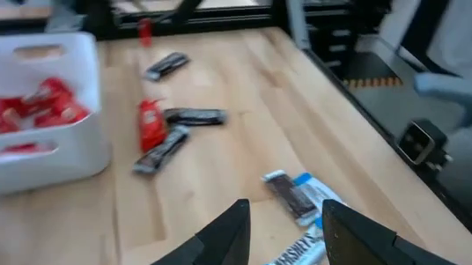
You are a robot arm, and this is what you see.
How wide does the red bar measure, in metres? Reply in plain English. Close to 0.032 meters.
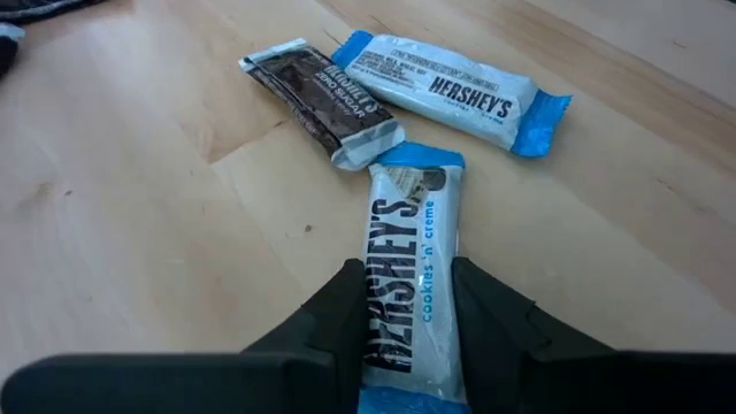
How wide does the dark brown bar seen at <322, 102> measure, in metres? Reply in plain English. Close to 0.025 meters.
